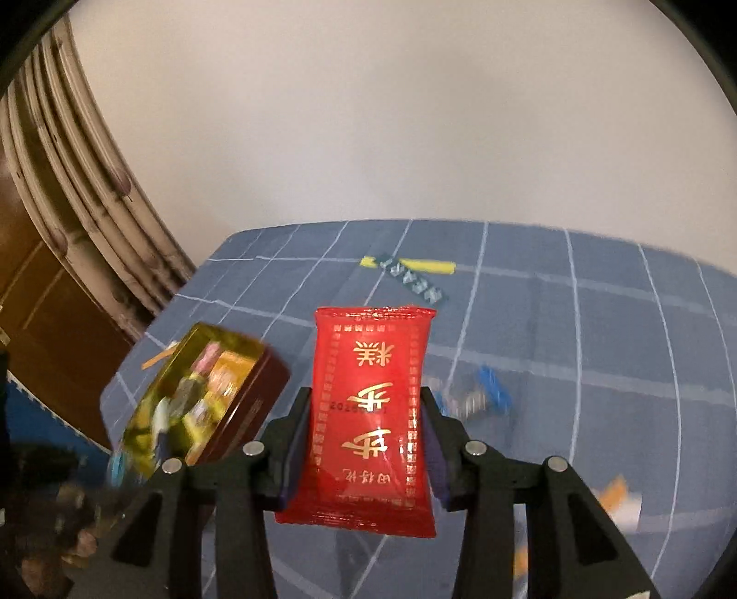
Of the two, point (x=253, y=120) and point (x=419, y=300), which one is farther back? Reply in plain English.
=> Point (x=253, y=120) is the farther one.
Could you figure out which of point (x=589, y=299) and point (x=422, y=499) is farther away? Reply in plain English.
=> It would be point (x=589, y=299).
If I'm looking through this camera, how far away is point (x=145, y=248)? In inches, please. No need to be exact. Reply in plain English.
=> About 34 in.
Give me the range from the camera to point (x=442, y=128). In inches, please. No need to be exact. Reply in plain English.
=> Roughly 12 in.
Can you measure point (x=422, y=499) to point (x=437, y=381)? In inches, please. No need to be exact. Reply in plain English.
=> Somewhere around 6 in.
